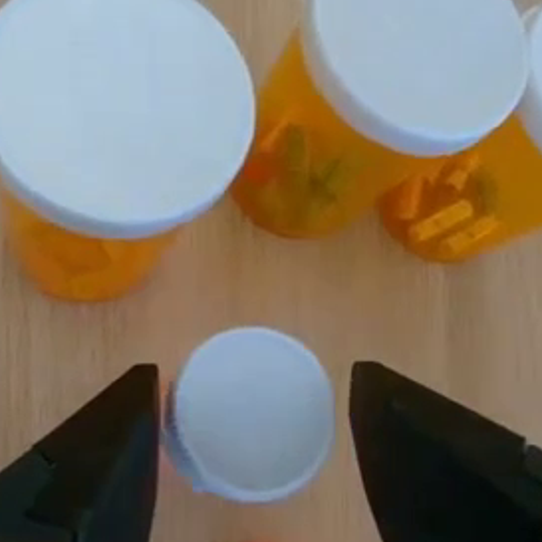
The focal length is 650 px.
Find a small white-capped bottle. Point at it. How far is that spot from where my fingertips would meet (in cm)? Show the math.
Where the fingertips would meet: at (250, 401), depth ≈ 10.9 cm
Small white-capped bottle: at (249, 409), depth ≈ 9.7 cm
Ahead = object depth − fingertip depth = 9.7 − 10.9 = -1.2 cm
Right of the fingertips ≈ -0.1 cm
Down from the fingertips ≈ -0.1 cm
Straight-line distance = √(ahead² + right² + down²) = √((-1.2)² + (-0.1)² + (-0.1)²) = 1.2 cm
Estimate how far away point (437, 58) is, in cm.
12.3
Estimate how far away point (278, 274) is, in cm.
17.5
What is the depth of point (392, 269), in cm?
18.4
